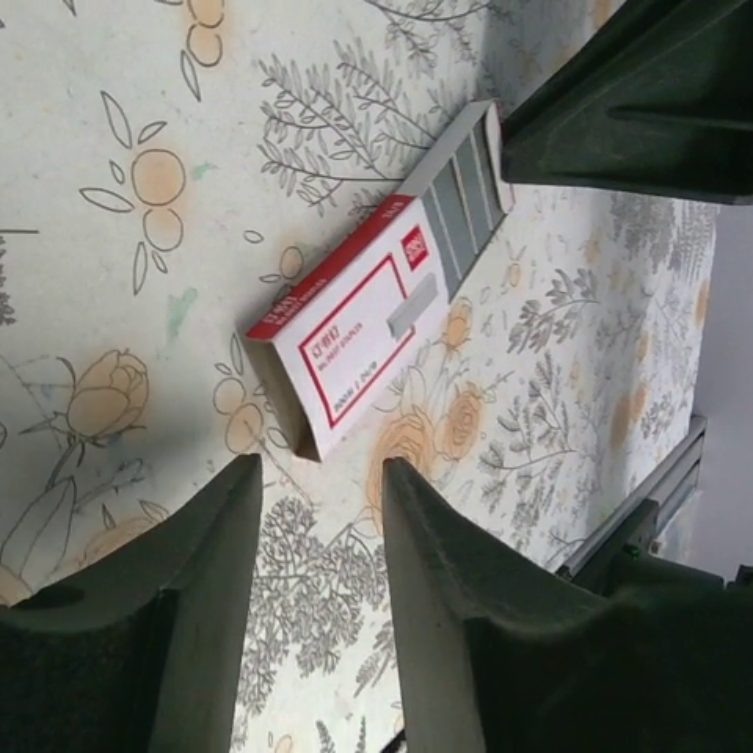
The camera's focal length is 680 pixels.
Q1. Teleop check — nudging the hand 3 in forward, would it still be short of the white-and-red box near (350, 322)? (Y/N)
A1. N

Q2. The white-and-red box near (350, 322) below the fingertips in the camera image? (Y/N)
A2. N

